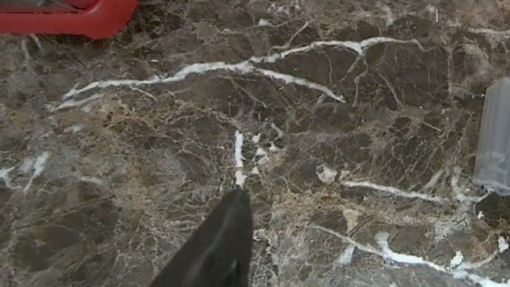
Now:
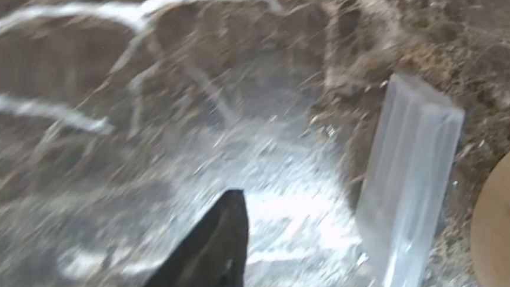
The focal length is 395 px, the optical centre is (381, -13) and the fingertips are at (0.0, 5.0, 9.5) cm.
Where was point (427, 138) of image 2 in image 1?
[506, 96]
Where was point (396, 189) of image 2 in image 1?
[491, 133]
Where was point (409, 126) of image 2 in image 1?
[497, 94]
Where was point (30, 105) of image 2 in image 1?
[314, 84]
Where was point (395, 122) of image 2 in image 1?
[490, 98]
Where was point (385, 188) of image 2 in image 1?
[486, 141]
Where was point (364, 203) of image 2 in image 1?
[476, 170]
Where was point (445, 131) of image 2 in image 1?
out of view
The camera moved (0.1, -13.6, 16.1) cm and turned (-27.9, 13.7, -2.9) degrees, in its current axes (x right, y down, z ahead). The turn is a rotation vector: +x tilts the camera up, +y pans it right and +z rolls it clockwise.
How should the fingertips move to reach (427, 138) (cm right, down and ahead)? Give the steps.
Same point in image 1: (506, 96)
Lens distortion: small
Without the rotation = (506, 96) rotated by (27.9, -13.7, 2.9) degrees = (404, -98)
Disparity in y = -98 - 138 = -236 px
Pixels from centre = -98 - (-13) = -85 px
Depth = (focal length * move down - pixels from centre * move ahead) / disparity = (395 * (-13.6) - (-85) * 16.1) / (-236) = (-5372 - (-1368.5)) / (-236) = -4003.5 / (-236) = 17.0 cm
Right of the camera: about 2.0 cm
Down from the camera: about 6.0 cm
From the fingertips = (right, down, depth) - fingertips = (2.0, 6.0, 17.0) - (0.0, 5.0, 9.5) = (2.0, 1.0, 7.5) cm
Between the fingers? no
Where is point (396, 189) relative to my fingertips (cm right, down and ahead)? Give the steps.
Same point in image 1: (491, 133)
Lens distortion: small
Without the rotation = (491, 133) rotated by (27.9, -13.7, 2.9) degrees = (387, -65)
Disparity in y = -65 - 189 = -254 px
Pixels from centre = -65 - (-13) = -52 px
Depth = (focal length * move down - pixels from centre * move ahead) / disparity = (395 * (-13.6) - (-52) * 16.1) / (-254) = (-5372 - (-837.2)) / (-254) = -4534.8 / (-254) = 17.9 cm
Right of the camera: about 0.7 cm
Down from the camera: about 8.5 cm
From the fingertips = (right, down, depth) - fingertips = (0.7, 8.5, 17.9) - (0.0, 5.0, 9.5) = (0.7, 3.5, 8.4) cm
Between the fingers? no
